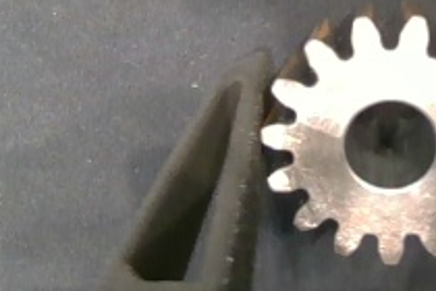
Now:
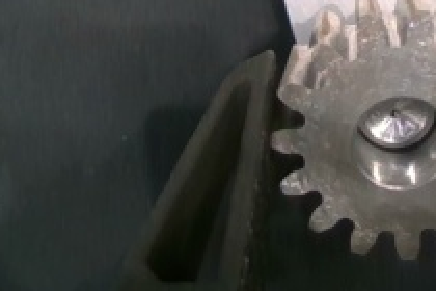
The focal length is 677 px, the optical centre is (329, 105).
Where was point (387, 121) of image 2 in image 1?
moved
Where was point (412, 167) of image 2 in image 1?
moved
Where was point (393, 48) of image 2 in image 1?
moved
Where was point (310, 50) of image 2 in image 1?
moved
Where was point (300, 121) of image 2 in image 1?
on the gripper
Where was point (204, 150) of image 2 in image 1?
on the gripper
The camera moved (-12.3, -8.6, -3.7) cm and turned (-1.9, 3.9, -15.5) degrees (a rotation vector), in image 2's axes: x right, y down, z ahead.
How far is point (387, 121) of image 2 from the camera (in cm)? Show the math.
Same point in image 1: it moved, so can't triangulate
Depth ~ 11.2 cm
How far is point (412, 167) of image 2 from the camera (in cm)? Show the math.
Same point in image 1: it moved, so can't triangulate
Depth ~ 11.1 cm
